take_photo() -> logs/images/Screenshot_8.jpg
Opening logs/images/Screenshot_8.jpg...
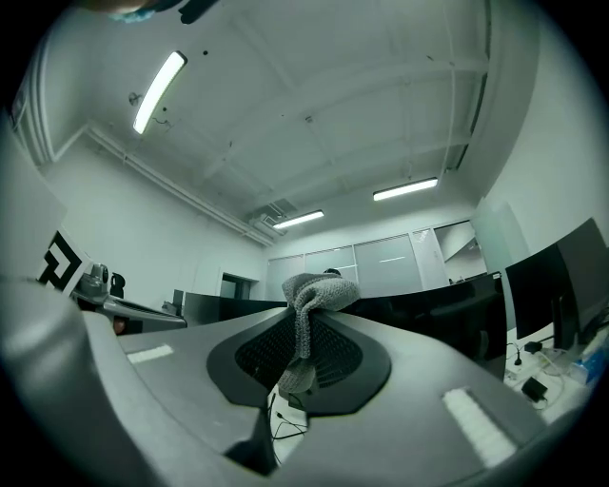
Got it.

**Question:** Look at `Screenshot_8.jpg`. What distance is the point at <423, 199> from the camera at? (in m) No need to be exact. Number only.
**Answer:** 2.5

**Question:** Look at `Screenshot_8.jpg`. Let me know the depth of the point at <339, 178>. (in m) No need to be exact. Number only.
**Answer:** 3.0

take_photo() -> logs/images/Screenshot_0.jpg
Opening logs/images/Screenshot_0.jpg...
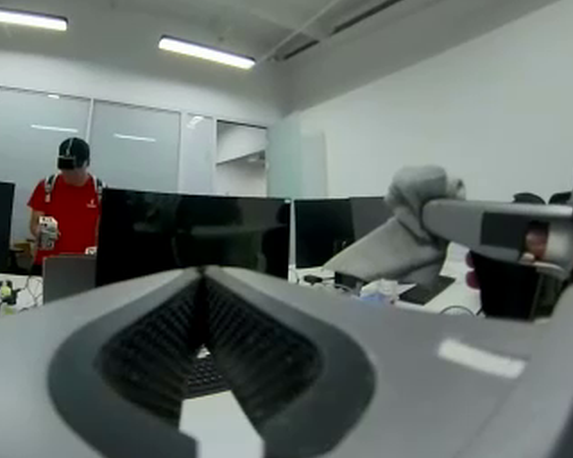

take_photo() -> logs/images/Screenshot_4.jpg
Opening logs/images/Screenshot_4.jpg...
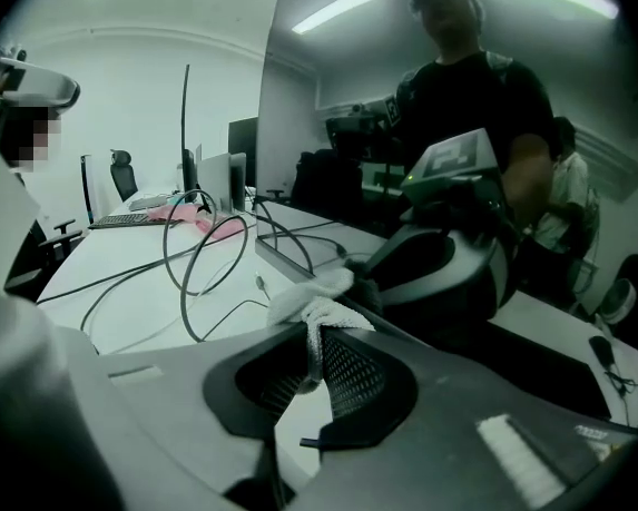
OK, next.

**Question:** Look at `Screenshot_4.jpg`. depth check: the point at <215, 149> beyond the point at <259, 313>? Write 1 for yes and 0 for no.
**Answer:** 1

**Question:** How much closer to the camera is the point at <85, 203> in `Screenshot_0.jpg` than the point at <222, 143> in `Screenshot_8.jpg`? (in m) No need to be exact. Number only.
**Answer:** 0.7

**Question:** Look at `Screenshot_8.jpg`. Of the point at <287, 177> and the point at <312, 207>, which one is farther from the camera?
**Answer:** point at <312, 207>

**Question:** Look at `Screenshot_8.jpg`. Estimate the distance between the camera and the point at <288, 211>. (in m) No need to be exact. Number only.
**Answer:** 4.1

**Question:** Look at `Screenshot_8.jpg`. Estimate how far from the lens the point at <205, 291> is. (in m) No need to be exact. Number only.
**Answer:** 2.5

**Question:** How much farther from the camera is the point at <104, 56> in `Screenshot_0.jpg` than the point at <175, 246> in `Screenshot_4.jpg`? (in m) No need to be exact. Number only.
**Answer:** 1.9

